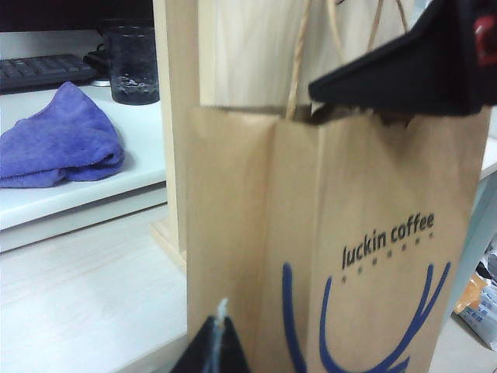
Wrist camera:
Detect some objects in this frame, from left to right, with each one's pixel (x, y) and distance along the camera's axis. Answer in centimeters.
black keyboard: [27, 72], 52.7 cm
blue cloth: [71, 138], 33.6 cm
dark glass cup: [131, 51], 49.7 cm
wooden frame: [175, 22], 23.1 cm

